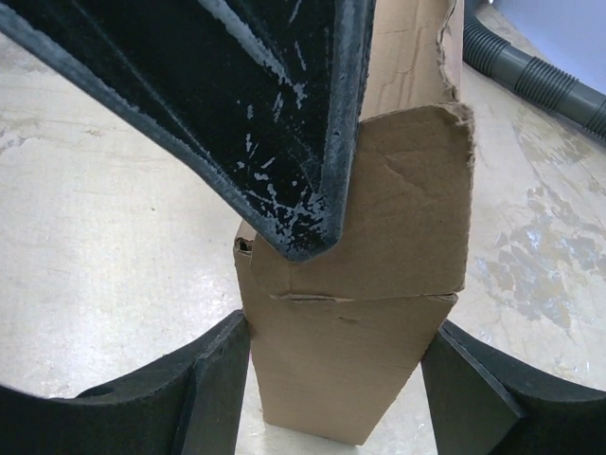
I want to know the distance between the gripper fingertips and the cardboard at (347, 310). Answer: about 3.1 centimetres
